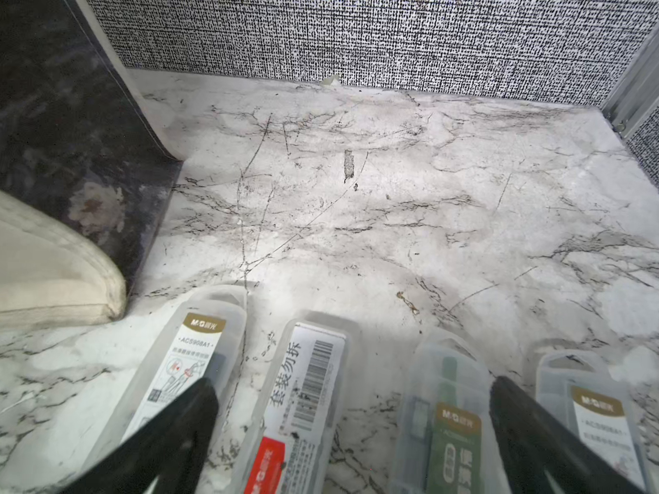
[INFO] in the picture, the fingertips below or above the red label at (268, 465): Above.
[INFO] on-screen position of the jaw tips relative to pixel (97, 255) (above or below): Below.
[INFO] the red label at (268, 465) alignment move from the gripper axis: 39 mm left and 51 mm down.
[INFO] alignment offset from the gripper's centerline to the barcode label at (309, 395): 24 mm left and 39 mm down.
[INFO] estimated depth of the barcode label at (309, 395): 139 mm.
